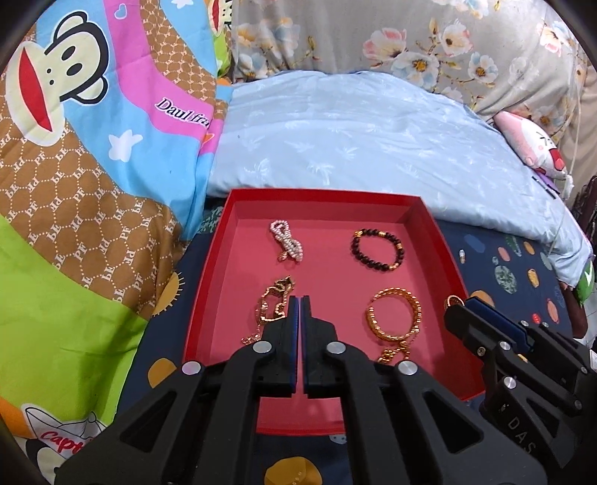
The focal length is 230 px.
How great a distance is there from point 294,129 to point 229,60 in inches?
20.76

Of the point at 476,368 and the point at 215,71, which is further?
the point at 215,71

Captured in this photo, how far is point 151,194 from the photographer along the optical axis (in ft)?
0.79

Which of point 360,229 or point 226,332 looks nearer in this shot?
point 226,332

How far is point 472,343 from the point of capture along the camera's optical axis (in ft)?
0.29

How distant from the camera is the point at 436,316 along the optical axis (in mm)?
206

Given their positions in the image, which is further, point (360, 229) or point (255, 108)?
point (255, 108)

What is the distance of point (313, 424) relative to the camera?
0.468 feet

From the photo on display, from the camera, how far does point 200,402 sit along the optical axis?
2.17 inches

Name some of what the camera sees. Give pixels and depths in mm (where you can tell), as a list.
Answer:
- red tray [440,246]: 217 mm
- gold chain [274,312]
- monkey-print quilt [75,187]
- pink plush toy [534,146]
- light blue pillow [355,142]: 378 mm
- gold hoop earring [453,300]

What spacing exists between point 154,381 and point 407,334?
24.5 cm

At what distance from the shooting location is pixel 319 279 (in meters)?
0.24

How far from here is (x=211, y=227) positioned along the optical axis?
284 mm

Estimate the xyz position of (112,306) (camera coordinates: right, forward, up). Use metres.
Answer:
(-0.178, 0.160, -0.061)

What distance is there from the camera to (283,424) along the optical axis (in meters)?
0.14

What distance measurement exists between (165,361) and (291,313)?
0.525ft

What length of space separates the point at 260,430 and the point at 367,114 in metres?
0.63

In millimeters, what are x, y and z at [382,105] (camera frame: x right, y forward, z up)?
(262, 594, 430)
